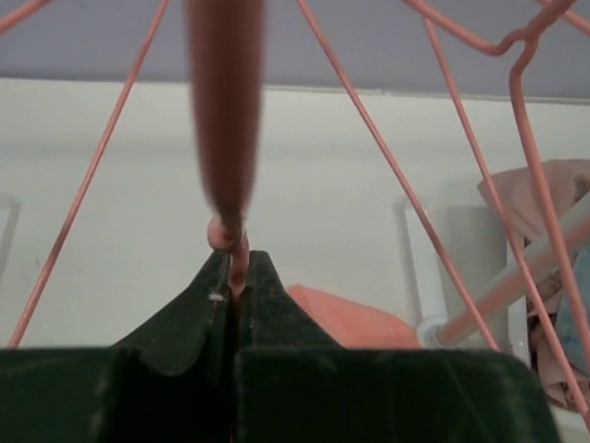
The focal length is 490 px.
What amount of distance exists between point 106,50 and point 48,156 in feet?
0.555

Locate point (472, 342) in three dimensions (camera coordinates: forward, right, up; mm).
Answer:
(570, 198, -136)

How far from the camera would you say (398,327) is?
54.5 centimetres

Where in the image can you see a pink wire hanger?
(224,83)

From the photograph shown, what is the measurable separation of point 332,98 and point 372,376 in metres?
0.729

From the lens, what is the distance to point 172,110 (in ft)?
2.286

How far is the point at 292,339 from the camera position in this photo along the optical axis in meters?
0.081

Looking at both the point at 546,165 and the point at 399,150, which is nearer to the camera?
the point at 546,165

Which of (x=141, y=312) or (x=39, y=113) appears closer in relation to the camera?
(x=141, y=312)

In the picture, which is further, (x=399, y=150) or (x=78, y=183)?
(x=399, y=150)

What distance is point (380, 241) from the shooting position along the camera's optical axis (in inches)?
24.67

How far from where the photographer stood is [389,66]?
70.8 centimetres

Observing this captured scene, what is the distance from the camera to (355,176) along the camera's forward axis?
0.671 m

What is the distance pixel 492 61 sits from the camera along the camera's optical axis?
0.703 meters

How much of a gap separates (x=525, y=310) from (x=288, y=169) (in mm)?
330

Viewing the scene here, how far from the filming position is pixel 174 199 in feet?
2.062

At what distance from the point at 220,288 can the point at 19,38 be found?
0.700 m

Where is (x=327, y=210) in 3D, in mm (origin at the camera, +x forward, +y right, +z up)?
(641, 41, 14)
